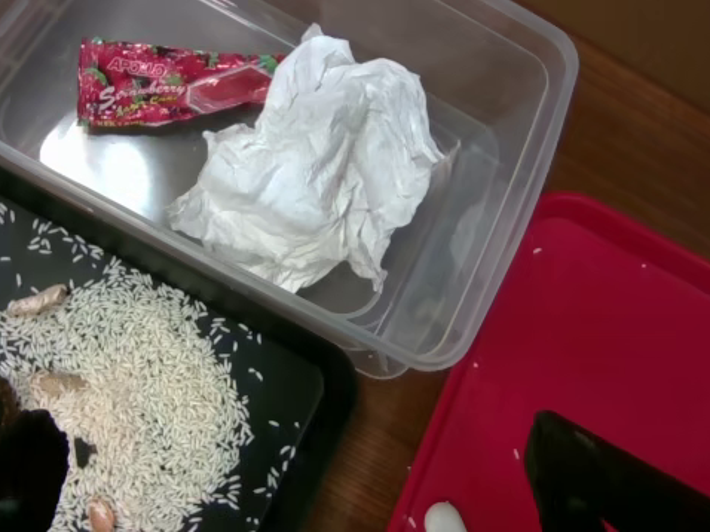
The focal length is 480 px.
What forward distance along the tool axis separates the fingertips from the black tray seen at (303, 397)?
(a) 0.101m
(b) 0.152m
(b)
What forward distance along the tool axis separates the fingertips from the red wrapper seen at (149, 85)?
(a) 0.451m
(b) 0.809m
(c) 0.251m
(c)
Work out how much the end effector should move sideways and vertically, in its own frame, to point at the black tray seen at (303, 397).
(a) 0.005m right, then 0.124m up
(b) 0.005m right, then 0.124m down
(b)
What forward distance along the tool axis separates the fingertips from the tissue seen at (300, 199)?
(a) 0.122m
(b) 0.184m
(b)
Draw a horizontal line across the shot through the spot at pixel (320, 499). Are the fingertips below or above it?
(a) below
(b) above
(b)
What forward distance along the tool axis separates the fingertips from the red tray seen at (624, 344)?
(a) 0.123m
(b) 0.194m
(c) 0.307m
(b)
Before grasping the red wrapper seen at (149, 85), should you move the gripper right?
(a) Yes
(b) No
(b)
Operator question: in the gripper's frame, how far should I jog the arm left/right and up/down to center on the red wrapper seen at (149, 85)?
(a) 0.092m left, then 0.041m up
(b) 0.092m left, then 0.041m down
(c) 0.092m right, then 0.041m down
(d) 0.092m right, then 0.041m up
(a)
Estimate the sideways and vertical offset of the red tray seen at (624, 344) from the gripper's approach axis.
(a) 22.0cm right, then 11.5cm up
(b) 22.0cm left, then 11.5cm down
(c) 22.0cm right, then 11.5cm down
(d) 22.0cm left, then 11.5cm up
(c)
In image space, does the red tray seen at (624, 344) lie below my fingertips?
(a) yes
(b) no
(b)
